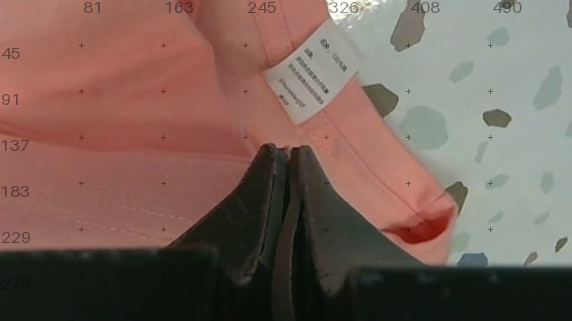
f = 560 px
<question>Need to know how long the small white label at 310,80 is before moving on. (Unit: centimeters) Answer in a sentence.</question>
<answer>The estimate for the length of the small white label at 310,80 is 3.4 centimeters.</answer>
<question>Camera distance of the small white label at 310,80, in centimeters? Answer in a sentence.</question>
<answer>As far as I can tell, the small white label at 310,80 is 21.1 centimeters from the camera.</answer>
